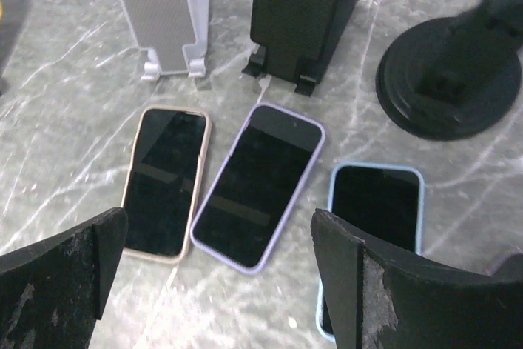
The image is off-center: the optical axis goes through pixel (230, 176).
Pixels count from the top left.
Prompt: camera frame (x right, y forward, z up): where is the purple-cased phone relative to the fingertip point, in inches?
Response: (0.9, 5.2, -2.5)

